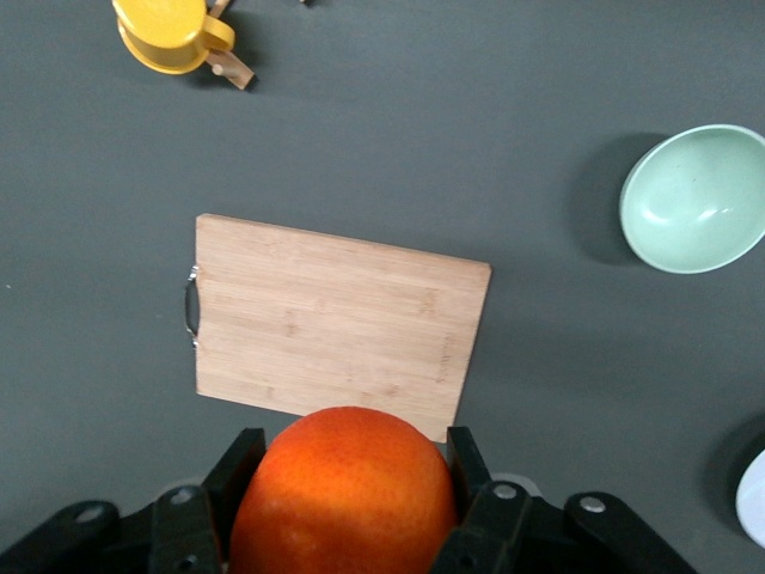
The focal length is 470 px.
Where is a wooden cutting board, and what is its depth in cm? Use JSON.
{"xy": [317, 322], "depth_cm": 54.3}
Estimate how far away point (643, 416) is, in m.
0.56
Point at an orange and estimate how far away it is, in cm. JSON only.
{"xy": [349, 495], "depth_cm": 11.1}
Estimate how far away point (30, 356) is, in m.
0.62
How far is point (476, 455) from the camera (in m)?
0.13
